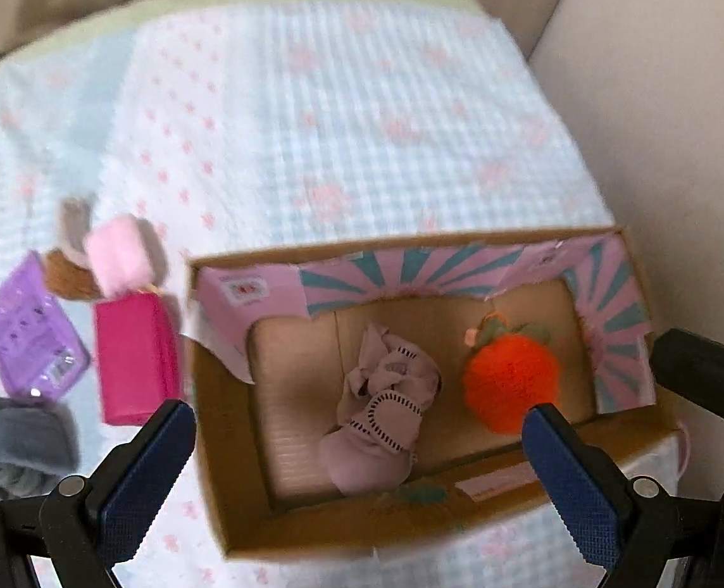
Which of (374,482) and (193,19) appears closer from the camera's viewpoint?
(374,482)

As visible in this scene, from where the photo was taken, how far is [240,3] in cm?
44.2

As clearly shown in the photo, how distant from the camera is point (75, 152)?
34.5 centimetres

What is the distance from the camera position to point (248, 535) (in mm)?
196

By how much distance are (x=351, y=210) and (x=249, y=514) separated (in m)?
0.256

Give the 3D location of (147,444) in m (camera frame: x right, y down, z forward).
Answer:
(-0.053, 0.037, 0.080)

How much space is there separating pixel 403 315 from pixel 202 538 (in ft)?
0.810

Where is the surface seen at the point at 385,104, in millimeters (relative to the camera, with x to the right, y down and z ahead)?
(26, -202, 381)

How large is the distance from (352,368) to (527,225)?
0.212 meters

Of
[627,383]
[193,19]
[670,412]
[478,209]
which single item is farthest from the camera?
[193,19]

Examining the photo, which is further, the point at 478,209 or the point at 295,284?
the point at 478,209

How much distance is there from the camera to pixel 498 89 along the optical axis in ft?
1.333

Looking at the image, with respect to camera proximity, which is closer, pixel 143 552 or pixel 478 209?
pixel 143 552

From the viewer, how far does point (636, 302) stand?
0.246 meters

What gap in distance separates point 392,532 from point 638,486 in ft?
0.512

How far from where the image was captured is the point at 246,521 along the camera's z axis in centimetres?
20.2

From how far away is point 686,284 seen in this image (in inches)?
16.85

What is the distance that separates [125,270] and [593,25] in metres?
0.774

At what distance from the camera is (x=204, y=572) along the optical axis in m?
0.237

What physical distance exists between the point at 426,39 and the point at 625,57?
1.130 ft

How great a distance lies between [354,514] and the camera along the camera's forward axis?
0.222 m

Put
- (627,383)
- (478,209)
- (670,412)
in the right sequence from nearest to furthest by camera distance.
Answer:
(670,412) < (627,383) < (478,209)

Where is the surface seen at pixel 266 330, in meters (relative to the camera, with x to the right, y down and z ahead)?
(-0.074, 0.028, 0.294)
